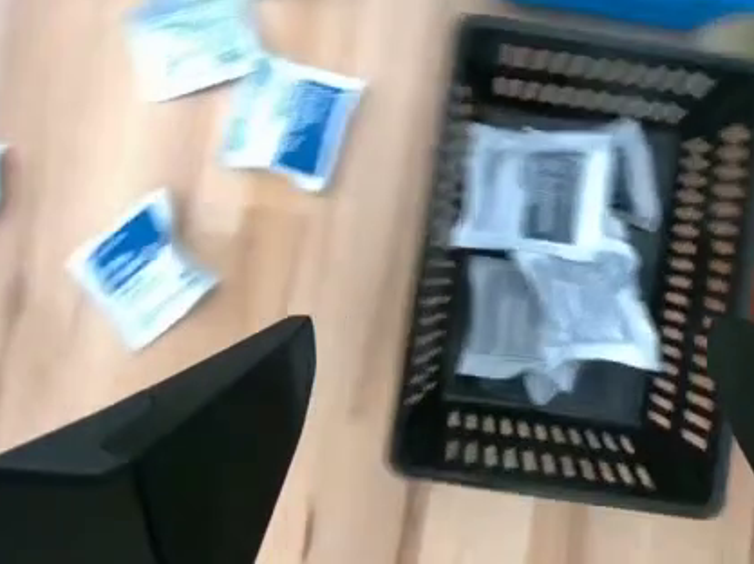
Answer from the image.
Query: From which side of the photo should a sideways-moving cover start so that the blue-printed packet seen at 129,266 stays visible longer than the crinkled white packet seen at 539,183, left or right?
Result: right
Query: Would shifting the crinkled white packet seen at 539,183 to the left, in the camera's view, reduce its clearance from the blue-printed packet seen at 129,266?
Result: yes
